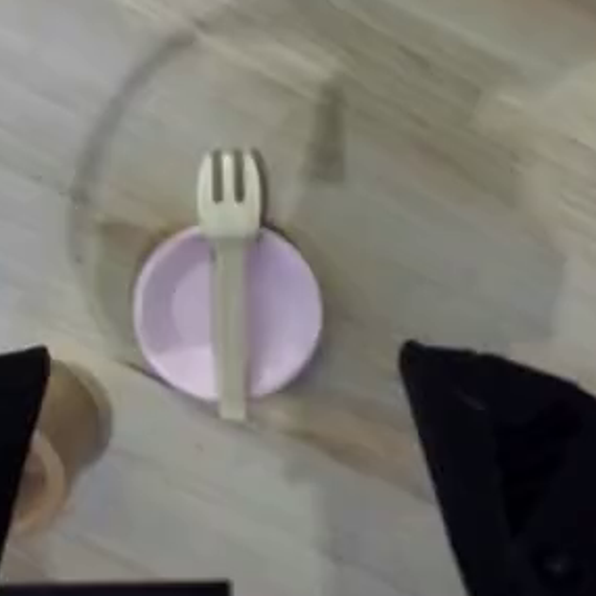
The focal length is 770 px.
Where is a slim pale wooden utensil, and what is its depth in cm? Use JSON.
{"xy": [231, 191], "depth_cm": 30.3}
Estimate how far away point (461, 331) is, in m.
0.329
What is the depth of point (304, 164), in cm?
31.5
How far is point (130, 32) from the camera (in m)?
0.307
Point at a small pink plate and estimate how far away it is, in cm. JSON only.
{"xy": [174, 285], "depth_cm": 32.7}
